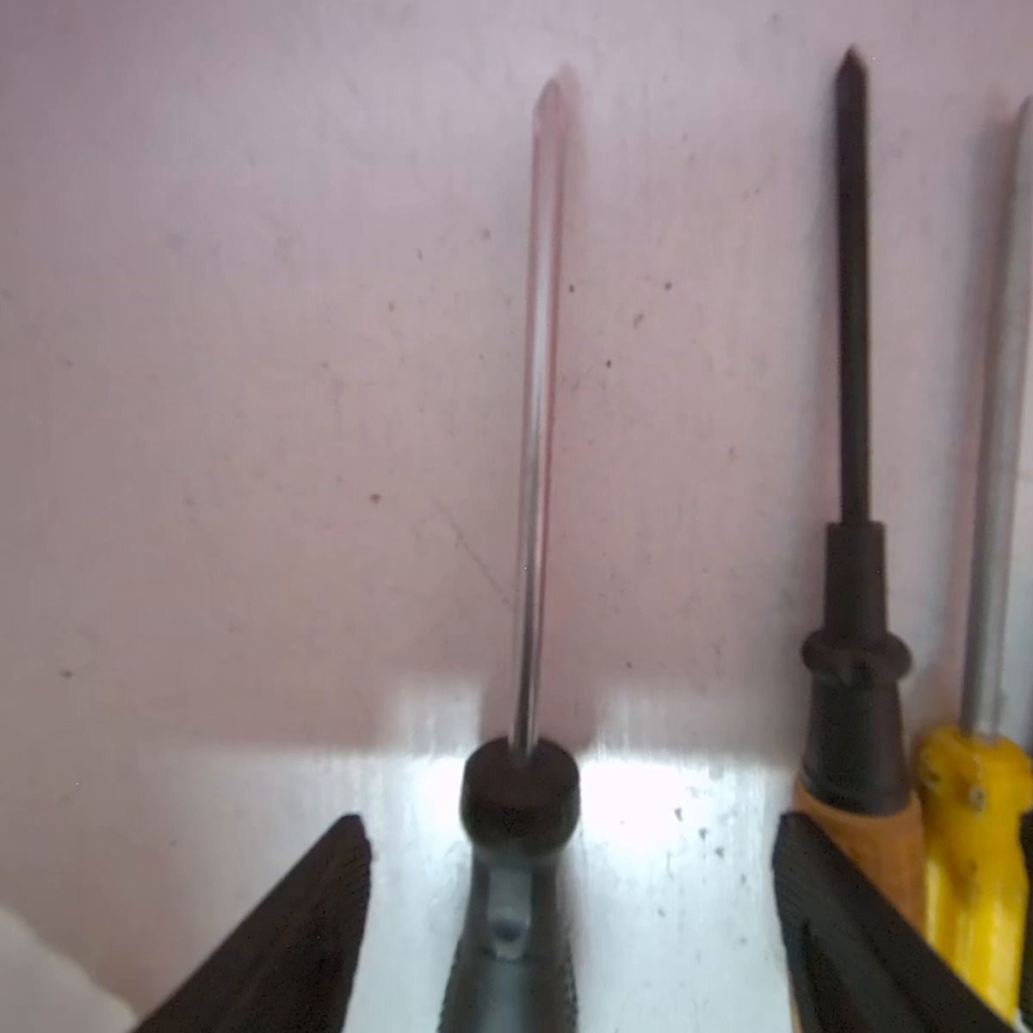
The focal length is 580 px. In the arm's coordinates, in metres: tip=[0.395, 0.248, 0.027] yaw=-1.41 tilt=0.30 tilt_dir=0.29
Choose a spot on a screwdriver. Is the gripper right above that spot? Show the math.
Screwdriver: at (519, 792)
Spot straight below the gripper: (593, 792)
Gap right in the picture ≈ -0.011 m
Gap up in the picture ≈ 0.011 m
Picture right, in the arm's axes = (cos(yaw), sin(yaw)) = (cos(-1.41), sin(-1.41)) = (0.160, -0.987)
Picture up, in the arm's axes = (-sin(yaw), cos(yaw)) = (0.987, 0.160)
Move = gap right * picture right + gap up * picture up = -0.011 * (0.160, -0.987) + 0.011 * (0.987, 0.160) = (0.009, 0.013) m
New position = tip + move = (0.395, 0.248) + (0.009, 0.013) = (0.404, 0.261) m
Length of the move = sqrt(0.009^2 + 0.013^2) = 0.016 m
Lined up (within 0.02 m)? 0.016 < 0.02, so yes
